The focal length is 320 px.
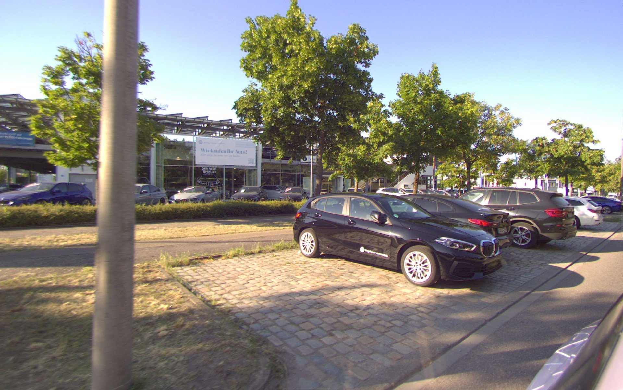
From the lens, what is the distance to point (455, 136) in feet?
53.7

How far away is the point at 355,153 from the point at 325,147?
657 centimetres

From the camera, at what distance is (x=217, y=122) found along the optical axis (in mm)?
34503

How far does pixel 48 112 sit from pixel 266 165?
91.4 feet

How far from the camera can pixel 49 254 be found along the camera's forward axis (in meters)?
6.33

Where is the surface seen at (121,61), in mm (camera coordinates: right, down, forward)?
(-1166, -781, 2024)

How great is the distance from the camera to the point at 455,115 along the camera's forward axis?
51.9 feet

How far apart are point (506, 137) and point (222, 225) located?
20.7 m

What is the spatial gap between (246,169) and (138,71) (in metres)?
29.4

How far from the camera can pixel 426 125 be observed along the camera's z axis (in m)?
16.7

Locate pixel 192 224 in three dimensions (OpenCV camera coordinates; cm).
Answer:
(-415, 115, 1162)

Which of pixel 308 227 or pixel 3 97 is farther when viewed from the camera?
pixel 3 97

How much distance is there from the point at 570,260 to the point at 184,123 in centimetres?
3368

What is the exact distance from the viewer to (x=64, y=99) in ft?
35.3

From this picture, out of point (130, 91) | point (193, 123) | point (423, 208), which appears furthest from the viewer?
point (193, 123)

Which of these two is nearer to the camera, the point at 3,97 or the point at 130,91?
the point at 130,91

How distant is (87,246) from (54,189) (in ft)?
33.2

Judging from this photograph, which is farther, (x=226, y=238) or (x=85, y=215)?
(x=85, y=215)

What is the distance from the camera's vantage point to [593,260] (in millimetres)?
7337

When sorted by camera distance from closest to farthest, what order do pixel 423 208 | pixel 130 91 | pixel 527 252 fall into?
1. pixel 130 91
2. pixel 423 208
3. pixel 527 252

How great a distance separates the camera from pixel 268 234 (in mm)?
9691

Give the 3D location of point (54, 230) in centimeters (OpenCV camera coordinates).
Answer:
(-732, 109, 932)

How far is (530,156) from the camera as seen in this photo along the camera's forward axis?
1508 inches
